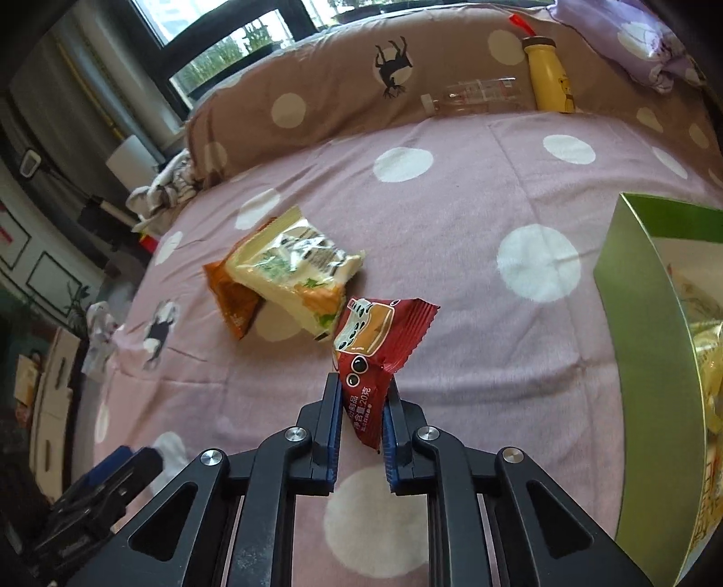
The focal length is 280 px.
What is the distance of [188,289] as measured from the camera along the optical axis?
0.993 feet

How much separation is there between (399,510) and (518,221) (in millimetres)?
219

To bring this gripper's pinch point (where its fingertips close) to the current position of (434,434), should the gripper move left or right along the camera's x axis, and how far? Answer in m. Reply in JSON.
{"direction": "right", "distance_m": 0.021}

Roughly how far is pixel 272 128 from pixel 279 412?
48.9cm

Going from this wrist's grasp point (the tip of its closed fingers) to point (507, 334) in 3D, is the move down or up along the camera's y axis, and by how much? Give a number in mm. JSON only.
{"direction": "up", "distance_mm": 21}

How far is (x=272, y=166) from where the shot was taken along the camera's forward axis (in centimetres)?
40.7

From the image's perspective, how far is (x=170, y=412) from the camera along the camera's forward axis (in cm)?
21.3

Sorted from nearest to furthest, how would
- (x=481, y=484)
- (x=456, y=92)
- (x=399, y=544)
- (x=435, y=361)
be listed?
1. (x=481, y=484)
2. (x=399, y=544)
3. (x=435, y=361)
4. (x=456, y=92)

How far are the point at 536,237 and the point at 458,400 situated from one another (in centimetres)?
13.6

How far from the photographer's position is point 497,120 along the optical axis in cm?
27.8

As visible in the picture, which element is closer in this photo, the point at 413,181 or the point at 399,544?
the point at 399,544

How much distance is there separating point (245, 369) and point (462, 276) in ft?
0.595

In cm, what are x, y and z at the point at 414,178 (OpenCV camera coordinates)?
(5.6, -13.3, 25.9)

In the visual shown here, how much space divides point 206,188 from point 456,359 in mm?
601

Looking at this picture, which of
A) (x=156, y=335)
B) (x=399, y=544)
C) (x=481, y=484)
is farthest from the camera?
(x=156, y=335)

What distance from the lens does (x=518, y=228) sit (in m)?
0.186

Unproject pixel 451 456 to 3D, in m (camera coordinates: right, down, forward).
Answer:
(0.025, 0.040, 0.065)

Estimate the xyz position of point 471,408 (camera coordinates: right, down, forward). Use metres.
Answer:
(0.062, 0.055, 0.139)

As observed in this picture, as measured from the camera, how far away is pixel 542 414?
12.0 centimetres

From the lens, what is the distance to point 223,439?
0.594ft

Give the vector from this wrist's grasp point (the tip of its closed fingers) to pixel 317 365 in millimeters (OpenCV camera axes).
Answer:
(-30, 3, 60)

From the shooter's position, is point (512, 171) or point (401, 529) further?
point (512, 171)

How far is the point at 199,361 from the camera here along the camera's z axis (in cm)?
23.2

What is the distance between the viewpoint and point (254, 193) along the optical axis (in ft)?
1.206

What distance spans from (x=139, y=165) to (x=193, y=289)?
89.5 cm

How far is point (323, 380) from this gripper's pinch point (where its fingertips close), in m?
0.059

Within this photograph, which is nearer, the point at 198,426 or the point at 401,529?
the point at 401,529
